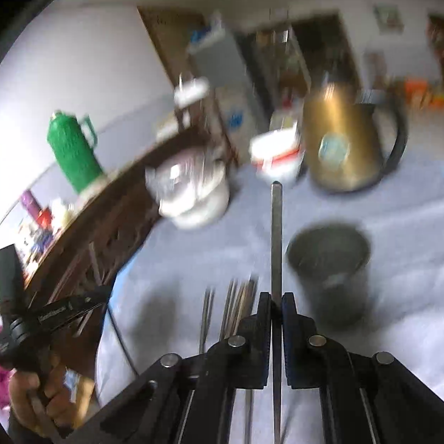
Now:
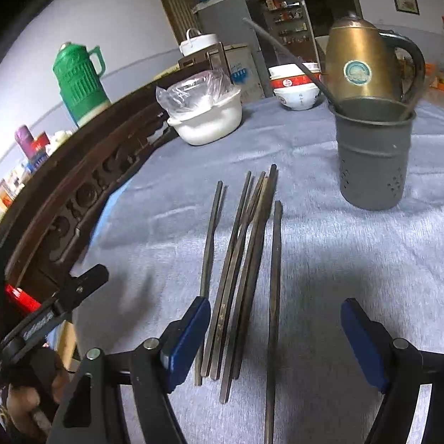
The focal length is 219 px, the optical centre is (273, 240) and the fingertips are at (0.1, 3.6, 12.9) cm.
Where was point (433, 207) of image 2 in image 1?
[396, 320]
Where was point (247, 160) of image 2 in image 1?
[232, 261]
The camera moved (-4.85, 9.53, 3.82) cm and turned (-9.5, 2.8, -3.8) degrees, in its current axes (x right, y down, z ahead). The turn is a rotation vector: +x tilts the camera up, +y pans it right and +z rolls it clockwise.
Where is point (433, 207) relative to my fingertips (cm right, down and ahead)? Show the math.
Match in image 1: (396, 320)
Lens distortion: too large to triangulate
Depth ~ 18.4 cm
Right of the camera ~ 17.0 cm
Down from the camera ~ -3.5 cm
From the fingertips = (right, down, depth) - fingertips = (17.0, -3.5, 18.4) - (0.1, 3.6, 12.9) = (16.9, -7.1, 5.5) cm
Would closing now pinch that exact spot? no
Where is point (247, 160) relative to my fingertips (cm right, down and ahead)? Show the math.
Match in image 1: (232, 261)
Lens distortion: too large to triangulate
Depth ~ 32.8 cm
Right of the camera ~ -4.1 cm
Down from the camera ~ -12.7 cm
From the fingertips = (right, down, depth) - fingertips = (-4.1, -12.7, 32.8) - (0.1, 3.6, 12.9) = (-4.2, -16.3, 19.9) cm
Would closing now pinch that exact spot? no
